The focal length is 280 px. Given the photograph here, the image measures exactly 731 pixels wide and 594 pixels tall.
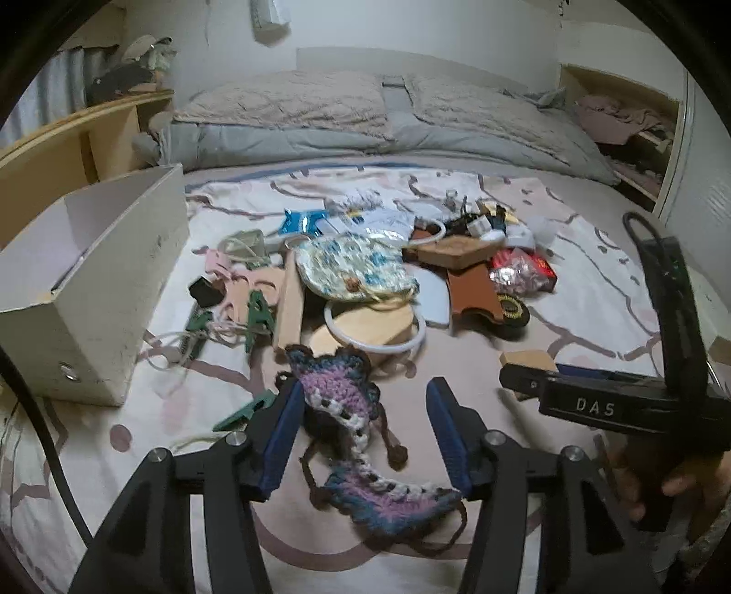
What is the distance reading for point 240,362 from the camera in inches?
8.12

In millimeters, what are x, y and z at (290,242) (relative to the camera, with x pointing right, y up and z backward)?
(-81, 80, -302)

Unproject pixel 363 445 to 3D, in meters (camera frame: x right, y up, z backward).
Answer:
(0.001, -0.070, -0.139)

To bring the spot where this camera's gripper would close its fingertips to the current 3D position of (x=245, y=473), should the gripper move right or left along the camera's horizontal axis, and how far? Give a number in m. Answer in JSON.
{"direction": "left", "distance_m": 0.033}

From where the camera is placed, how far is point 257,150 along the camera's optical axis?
2.104 ft

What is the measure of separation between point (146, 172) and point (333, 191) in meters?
0.31

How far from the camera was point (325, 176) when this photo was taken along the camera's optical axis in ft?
1.55

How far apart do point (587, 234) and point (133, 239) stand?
0.70 metres

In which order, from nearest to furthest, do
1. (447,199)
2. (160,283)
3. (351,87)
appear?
(160,283)
(447,199)
(351,87)

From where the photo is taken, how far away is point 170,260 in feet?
0.94

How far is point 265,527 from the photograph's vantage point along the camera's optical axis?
0.388 ft

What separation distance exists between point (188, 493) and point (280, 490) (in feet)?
0.29

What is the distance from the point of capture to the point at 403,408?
0.601ft

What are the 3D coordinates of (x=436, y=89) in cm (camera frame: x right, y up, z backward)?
(26.4, 80.7, -74.7)

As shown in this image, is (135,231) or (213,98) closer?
(135,231)

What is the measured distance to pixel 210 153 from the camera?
60.6cm

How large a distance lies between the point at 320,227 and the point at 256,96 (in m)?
0.66

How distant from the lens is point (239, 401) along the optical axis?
0.18m

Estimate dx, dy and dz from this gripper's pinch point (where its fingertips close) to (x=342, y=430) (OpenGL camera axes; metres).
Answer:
(-0.010, -0.028, -0.012)

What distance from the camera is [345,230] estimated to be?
0.33 metres

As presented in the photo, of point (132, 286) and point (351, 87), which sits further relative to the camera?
point (351, 87)

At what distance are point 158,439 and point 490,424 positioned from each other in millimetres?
237

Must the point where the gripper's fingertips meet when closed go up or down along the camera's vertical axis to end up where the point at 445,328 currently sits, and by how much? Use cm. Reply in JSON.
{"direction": "up", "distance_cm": 2.2}

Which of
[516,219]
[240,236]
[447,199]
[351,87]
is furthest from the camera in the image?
[351,87]

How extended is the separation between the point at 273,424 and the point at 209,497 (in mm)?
36

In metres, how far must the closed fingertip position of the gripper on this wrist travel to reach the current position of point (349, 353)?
0.03
